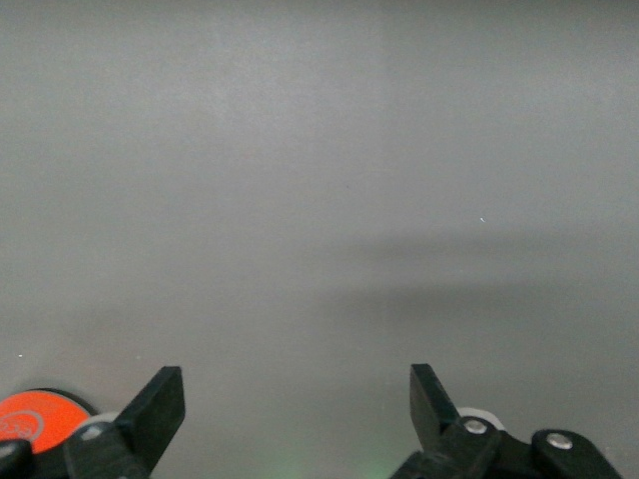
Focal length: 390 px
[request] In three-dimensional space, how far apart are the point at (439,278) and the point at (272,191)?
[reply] roughly 266 millimetres
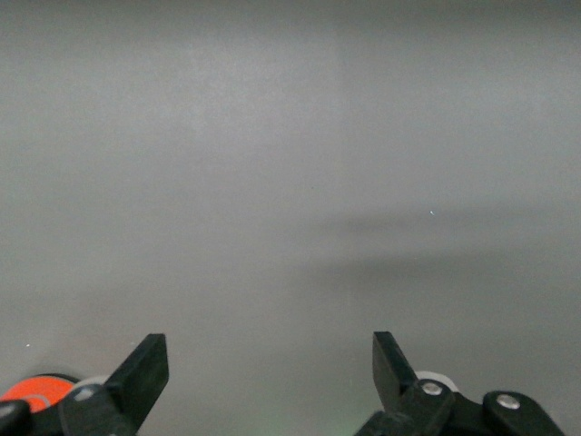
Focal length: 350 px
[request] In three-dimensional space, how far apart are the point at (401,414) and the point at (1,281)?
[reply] roughly 723 millimetres
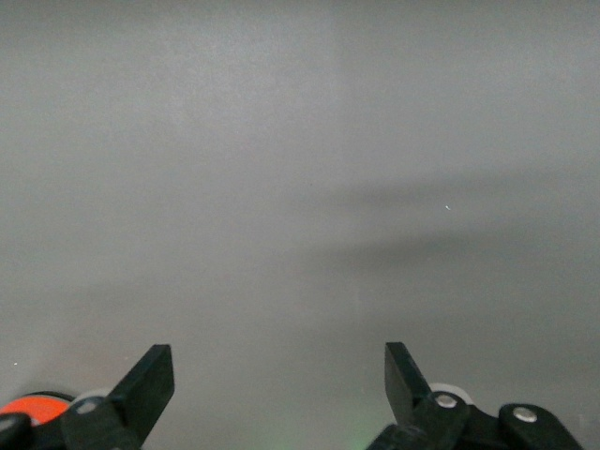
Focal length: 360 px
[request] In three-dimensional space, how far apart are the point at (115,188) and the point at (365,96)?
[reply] roughly 362 millimetres
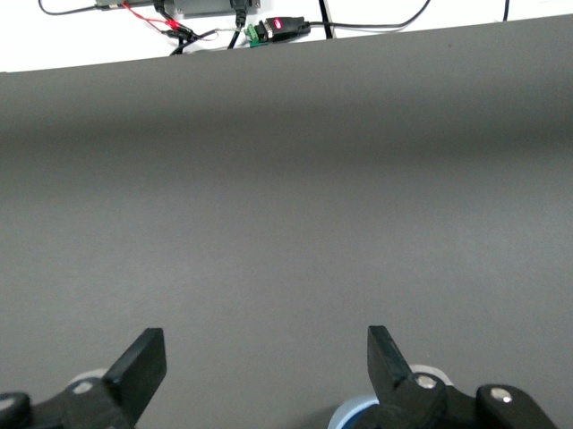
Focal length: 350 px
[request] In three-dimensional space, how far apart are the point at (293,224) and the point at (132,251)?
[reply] roughly 174 millimetres
